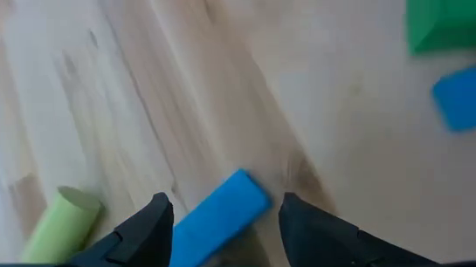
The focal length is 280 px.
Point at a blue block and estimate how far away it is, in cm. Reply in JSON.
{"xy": [216, 223], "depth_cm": 15.1}
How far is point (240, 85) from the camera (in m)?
0.171
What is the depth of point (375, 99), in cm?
14.7
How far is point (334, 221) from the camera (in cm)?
8.0
